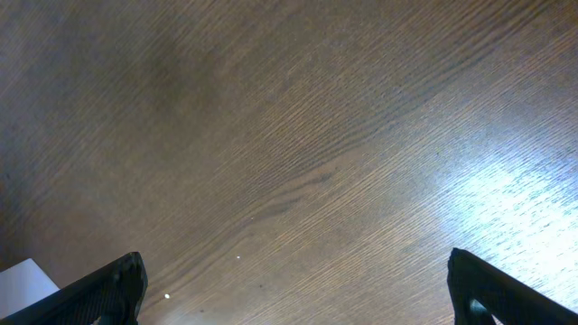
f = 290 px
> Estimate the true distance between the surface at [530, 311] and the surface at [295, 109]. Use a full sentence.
The surface at [295, 109] lies at a distance from the surface at [530, 311] of about 22.3 cm.
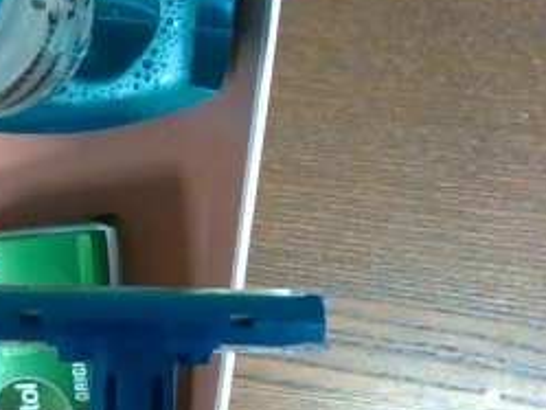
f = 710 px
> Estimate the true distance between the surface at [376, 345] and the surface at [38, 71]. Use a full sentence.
The surface at [38, 71] lies at a distance from the surface at [376, 345] of about 21.3 cm.
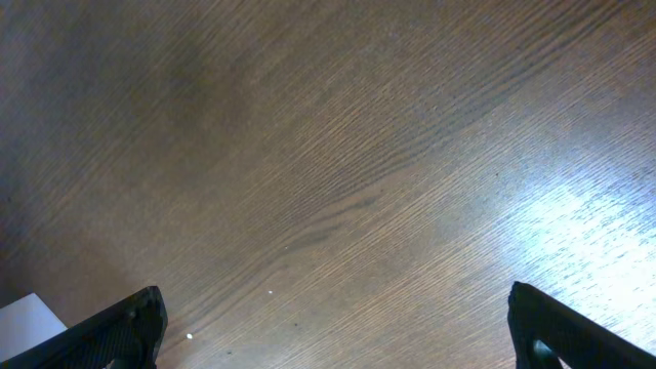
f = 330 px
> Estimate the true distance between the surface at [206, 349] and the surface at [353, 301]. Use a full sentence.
The surface at [353, 301] lies at a distance from the surface at [206, 349] of about 15.5 cm.
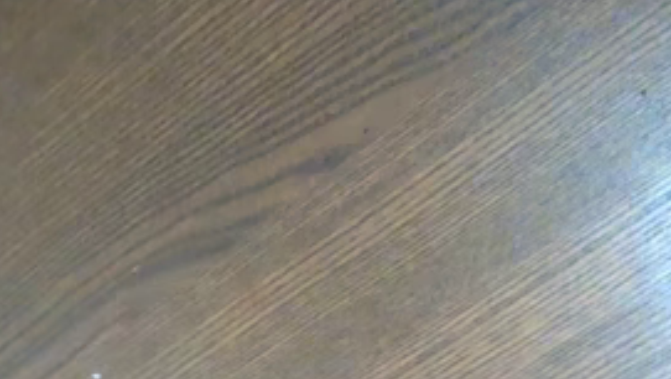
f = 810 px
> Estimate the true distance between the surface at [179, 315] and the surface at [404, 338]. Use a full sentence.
The surface at [404, 338] lies at a distance from the surface at [179, 315] of about 8.1 cm.
